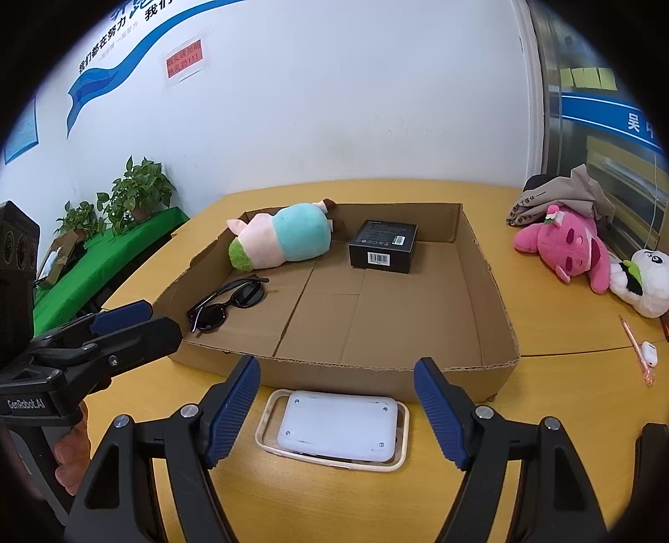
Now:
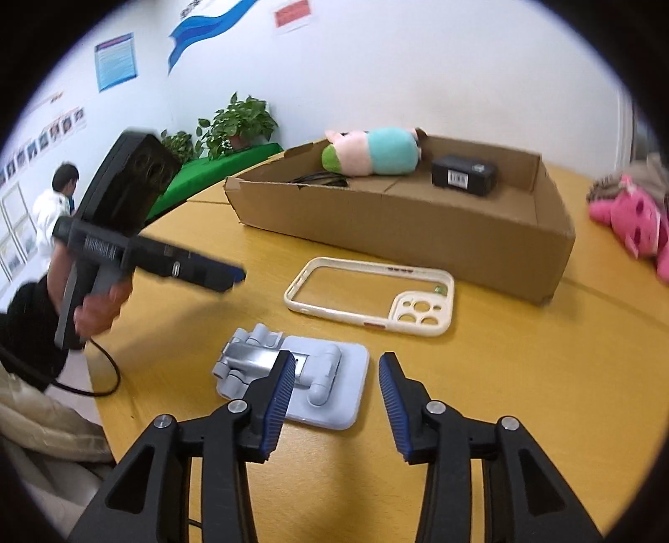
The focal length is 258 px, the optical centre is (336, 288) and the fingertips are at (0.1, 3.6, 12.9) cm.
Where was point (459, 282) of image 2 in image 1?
[411, 407]
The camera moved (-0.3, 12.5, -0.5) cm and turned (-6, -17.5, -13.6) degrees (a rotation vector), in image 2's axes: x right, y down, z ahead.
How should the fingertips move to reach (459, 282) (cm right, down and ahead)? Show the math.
Same point in image 1: (411, 407)
Lens distortion: too large to triangulate
Depth: about 22.9 cm
Right of the camera: about 11.9 cm
Down from the camera: about -0.6 cm
From the fingertips = (right, down, depth) - fingertips = (11.9, -0.6, 22.9) - (0.1, 3.6, 12.9) = (11.8, -4.2, 10.0) cm
Between the fingers? no
